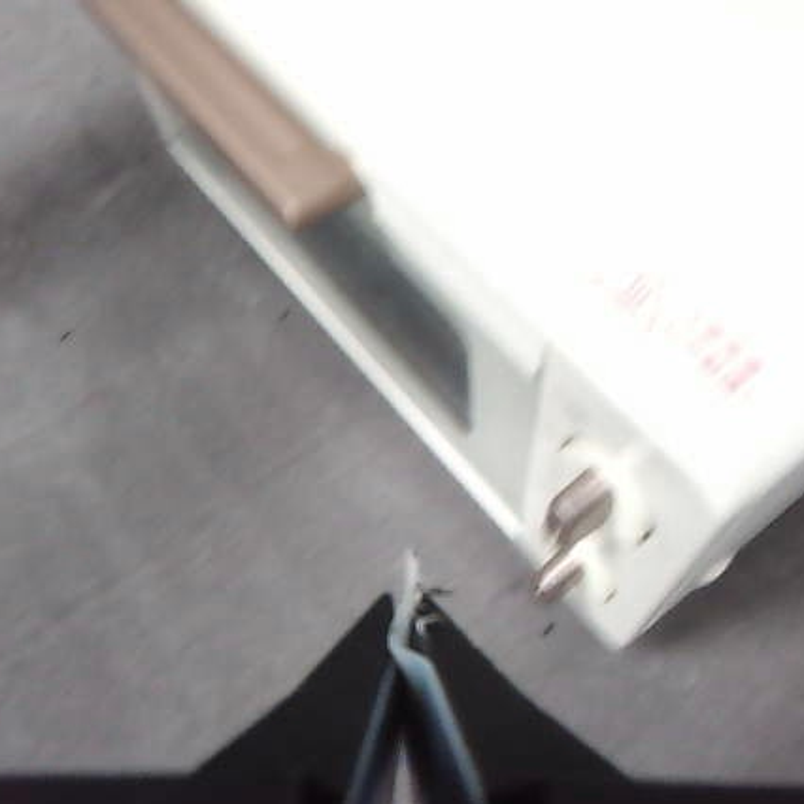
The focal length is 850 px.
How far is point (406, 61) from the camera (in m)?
0.250
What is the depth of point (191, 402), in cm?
44.2
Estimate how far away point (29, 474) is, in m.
0.434
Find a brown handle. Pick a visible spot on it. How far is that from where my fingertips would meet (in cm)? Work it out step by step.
Where the fingertips would meet: pixel (406, 614), depth ≈ 13.4 cm
Brown handle: pixel (306, 180), depth ≈ 25.2 cm
Ahead = object depth - fingertip depth = 25.2 - 13.4 = 11.8 cm
Right of the fingertips ≈ -3.0 cm
Down from the fingertips ≈ -10.6 cm
Distance = sqrt(ahead^2 + right^2 + down^2) = sqrt(11.8^2 + (-3.0)^2 + (-10.6)^2) = 16.1 cm
